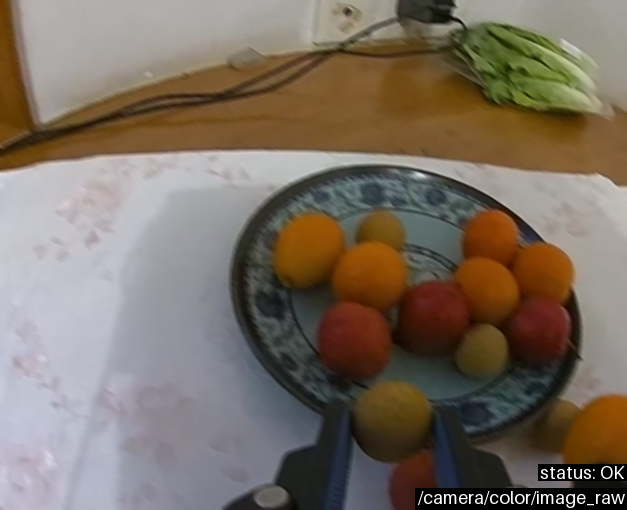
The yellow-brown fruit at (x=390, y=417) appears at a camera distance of 106 millimeters.
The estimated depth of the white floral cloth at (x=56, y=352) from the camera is 177 millimeters.
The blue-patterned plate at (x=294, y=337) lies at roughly 183 millimeters from the camera.
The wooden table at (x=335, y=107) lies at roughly 379 millimeters from the camera.
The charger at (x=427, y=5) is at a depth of 457 millimeters.
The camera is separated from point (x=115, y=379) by 170 millimeters.
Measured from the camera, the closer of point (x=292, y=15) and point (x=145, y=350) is point (x=145, y=350).
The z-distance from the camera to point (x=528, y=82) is 424 millimeters.
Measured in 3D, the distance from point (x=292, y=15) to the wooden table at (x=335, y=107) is 172 millimeters.
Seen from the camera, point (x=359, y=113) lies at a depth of 375 millimeters.
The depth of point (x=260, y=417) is 164 millimeters.
